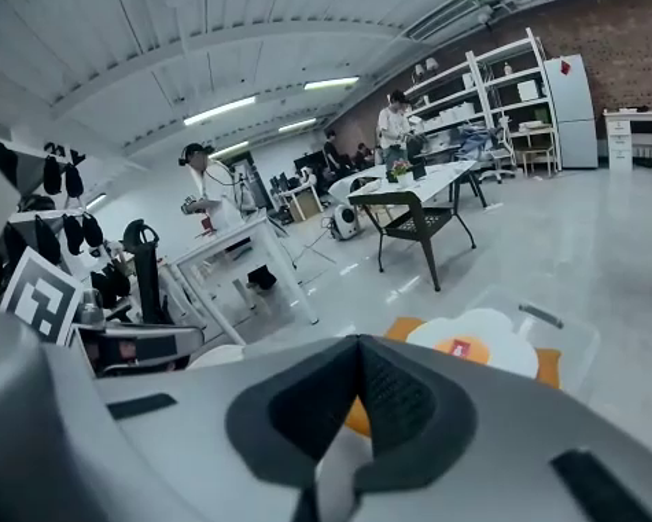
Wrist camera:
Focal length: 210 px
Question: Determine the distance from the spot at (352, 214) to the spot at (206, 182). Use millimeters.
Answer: 1644

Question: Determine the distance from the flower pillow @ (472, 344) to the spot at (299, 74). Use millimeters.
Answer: 4858

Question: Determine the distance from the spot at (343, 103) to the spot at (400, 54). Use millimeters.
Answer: 2546

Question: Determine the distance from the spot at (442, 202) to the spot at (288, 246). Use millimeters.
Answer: 2454

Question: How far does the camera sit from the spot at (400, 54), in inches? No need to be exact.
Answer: 116

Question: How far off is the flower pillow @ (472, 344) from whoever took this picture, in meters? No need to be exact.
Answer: 0.38

